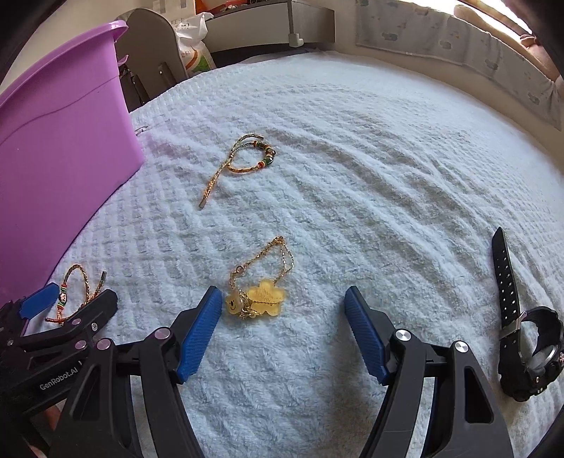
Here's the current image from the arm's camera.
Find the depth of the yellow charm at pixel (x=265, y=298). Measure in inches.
4.4 in

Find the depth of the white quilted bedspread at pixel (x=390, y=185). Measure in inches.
6.3 in

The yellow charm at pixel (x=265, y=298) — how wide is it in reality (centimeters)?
1.9 cm

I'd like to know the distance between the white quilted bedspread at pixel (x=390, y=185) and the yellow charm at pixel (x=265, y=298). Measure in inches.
5.3 in

